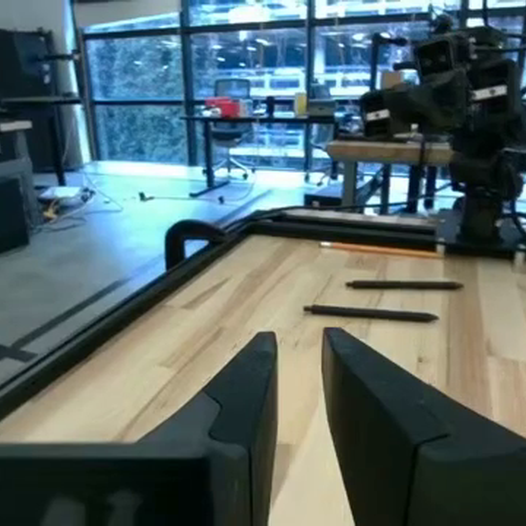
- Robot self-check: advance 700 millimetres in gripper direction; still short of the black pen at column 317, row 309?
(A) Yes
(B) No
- (B)
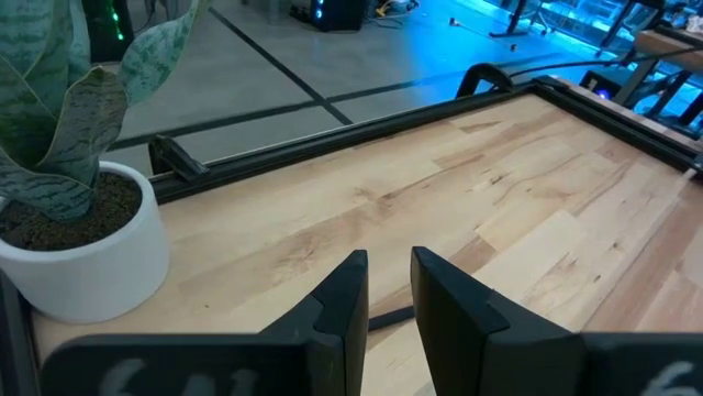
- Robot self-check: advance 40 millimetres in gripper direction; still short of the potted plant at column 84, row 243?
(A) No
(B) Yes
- (B)
